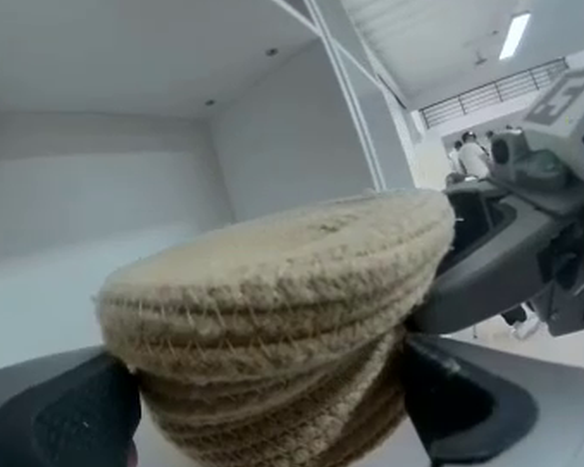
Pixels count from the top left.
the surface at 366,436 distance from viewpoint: 99 millimeters
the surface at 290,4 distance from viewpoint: 274 millimeters
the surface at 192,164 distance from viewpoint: 386 millimeters
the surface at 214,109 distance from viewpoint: 378 millimeters
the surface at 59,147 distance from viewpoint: 231 millimeters
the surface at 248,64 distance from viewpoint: 295 millimeters
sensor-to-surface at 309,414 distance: 86 millimeters
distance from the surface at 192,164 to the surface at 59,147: 193 millimeters
